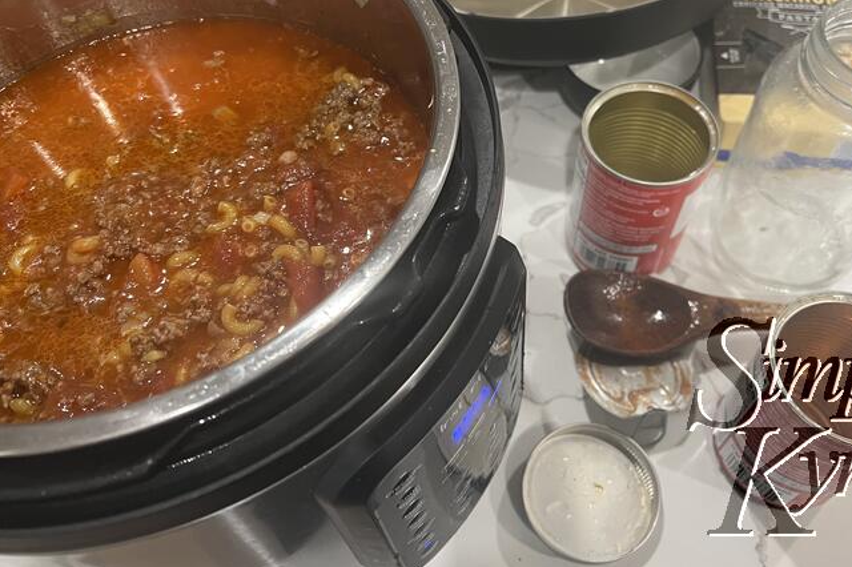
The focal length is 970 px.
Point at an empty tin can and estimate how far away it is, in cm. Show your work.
Pixel: (638, 176)
Endpoints: (607, 268), (668, 85)
Size in pixels = sqrt((668 - 607)^2 + (268 - 85)^2) = 193 px
Actual size ≈ 10.2 cm
Depth = focal length * actual size / size in pixels = 970 * 10.2 / 193 = 51.3 cm
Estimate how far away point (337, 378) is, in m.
0.35
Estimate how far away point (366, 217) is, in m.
0.45
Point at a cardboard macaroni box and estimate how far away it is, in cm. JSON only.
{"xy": [776, 13], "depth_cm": 60.0}
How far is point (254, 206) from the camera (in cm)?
46.3
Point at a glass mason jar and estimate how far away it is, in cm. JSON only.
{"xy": [836, 140], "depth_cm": 49.6}
